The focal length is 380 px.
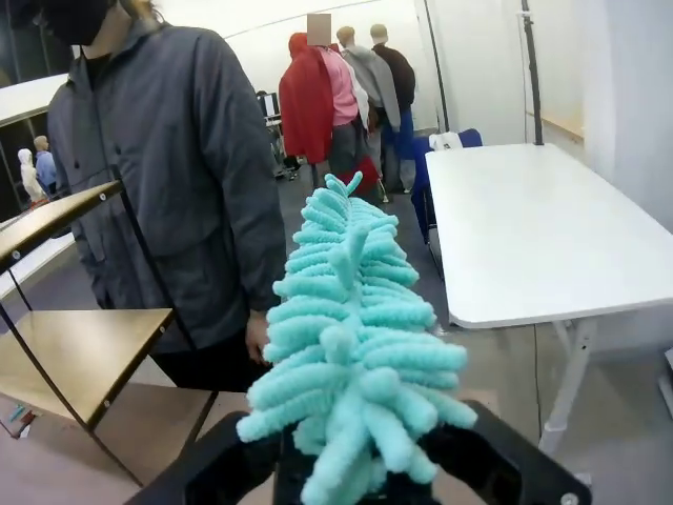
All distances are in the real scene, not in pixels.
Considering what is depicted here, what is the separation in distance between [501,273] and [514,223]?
8.96 inches

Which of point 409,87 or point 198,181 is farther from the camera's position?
point 409,87

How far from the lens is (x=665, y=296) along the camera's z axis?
1.606ft

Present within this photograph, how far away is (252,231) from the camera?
0.66 m

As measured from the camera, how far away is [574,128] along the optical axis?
161.2cm

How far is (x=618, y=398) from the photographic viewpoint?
1.09m

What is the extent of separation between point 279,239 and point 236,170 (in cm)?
15.2

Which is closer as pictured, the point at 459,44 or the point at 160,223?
the point at 160,223

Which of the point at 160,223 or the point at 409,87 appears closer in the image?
the point at 160,223

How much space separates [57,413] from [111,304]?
18.22 inches

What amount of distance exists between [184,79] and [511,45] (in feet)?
11.12

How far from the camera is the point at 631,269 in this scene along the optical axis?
1.893 feet

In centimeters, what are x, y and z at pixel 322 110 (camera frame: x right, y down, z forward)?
(-9.5, -91.8, 218.3)

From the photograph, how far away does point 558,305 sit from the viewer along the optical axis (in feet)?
1.81

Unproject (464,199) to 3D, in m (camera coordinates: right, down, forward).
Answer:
(0.354, -0.175, 1.013)

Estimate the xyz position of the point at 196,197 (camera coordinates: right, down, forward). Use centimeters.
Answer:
(-24.4, -11.1, 61.6)

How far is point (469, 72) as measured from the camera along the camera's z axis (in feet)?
9.97

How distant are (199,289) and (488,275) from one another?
538mm

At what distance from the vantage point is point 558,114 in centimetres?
201.3

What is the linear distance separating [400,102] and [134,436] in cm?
323.9

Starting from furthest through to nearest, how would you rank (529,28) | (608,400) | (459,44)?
(459,44), (529,28), (608,400)

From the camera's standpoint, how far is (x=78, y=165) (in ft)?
1.89

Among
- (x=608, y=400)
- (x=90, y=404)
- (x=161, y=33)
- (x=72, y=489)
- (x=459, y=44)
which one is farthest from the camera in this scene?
(x=459, y=44)
